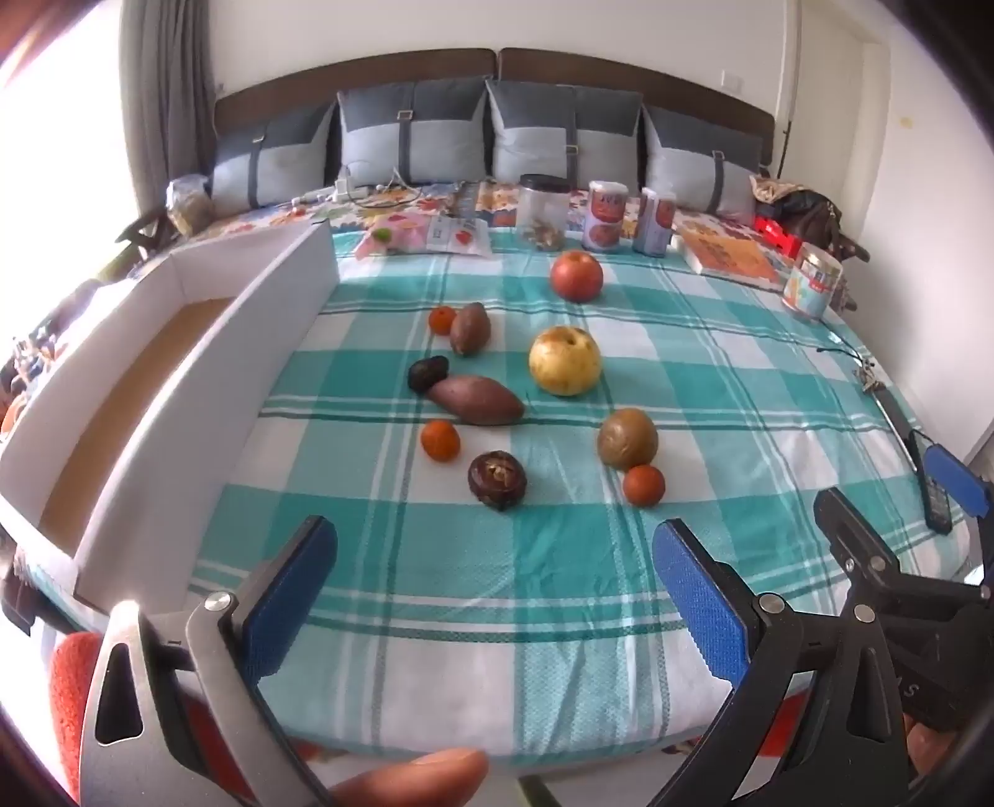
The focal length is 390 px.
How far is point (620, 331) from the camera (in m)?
0.427
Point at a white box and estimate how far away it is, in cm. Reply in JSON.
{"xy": [205, 398], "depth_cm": 23.7}
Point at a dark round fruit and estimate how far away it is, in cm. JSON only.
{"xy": [497, 480], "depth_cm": 26.1}
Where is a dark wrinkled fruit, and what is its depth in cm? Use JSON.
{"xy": [427, 374], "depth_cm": 32.9}
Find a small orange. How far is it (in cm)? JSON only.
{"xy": [442, 320], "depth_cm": 39.9}
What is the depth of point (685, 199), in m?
1.170
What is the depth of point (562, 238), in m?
0.590
